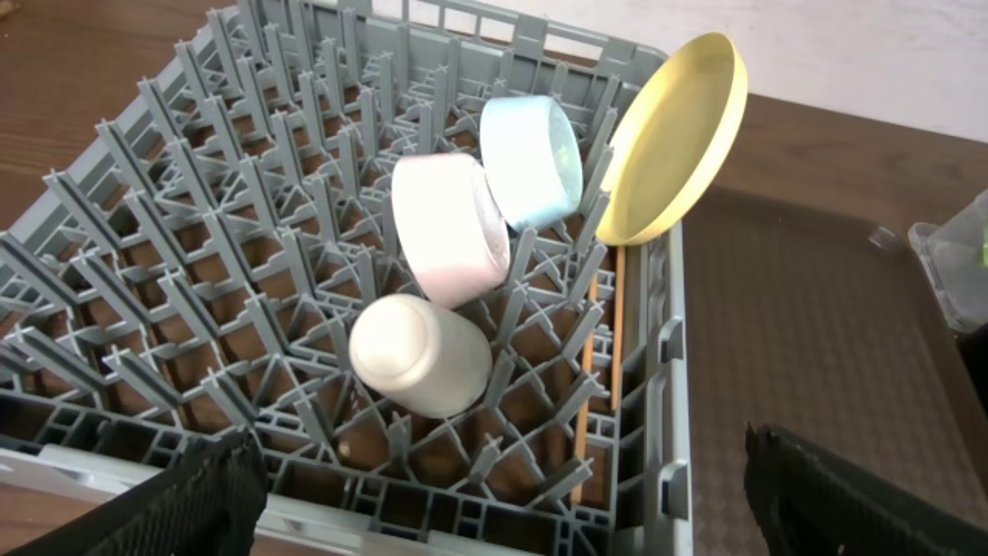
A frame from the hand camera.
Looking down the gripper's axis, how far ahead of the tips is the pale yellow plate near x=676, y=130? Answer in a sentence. The approach depth from the fingertips to the pale yellow plate is about 37 cm.
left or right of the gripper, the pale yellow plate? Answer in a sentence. To line up with the pale yellow plate, the gripper must shift right.
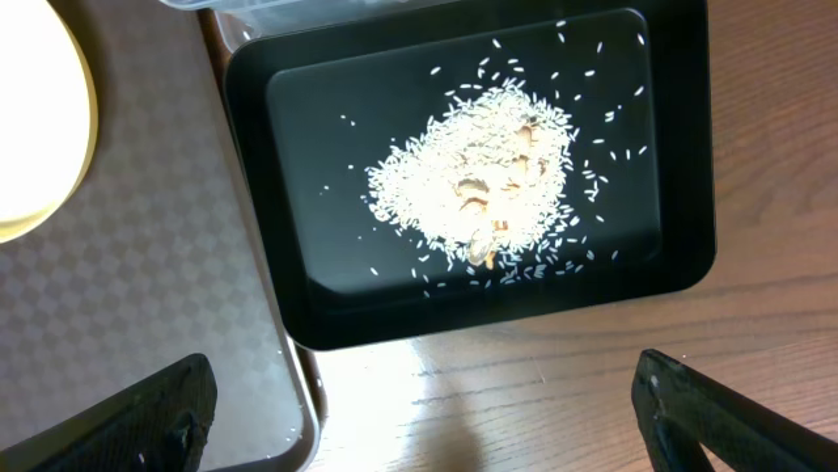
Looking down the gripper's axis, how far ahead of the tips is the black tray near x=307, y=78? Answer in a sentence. The approach depth from the fingertips to the black tray is about 22 cm.
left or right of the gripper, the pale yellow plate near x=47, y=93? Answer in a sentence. To line up with the pale yellow plate, the gripper must shift left.
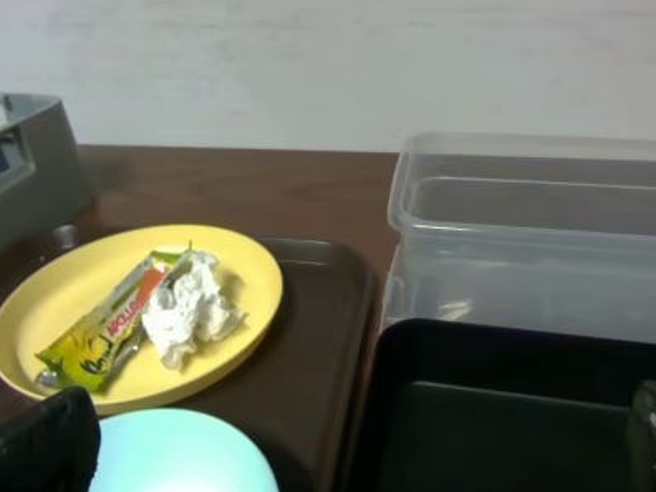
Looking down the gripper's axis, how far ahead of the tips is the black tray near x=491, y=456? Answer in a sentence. The approach depth from the fingertips to the black tray near x=491, y=456 is about 13 cm.
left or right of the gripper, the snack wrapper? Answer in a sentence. To line up with the snack wrapper, the gripper must shift left.
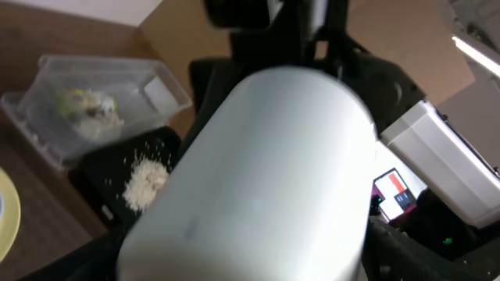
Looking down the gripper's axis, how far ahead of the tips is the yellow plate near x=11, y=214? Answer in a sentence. The approach depth from the fingertips to the yellow plate is about 15 cm.
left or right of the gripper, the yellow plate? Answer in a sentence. To line up with the yellow plate, the gripper must shift left.
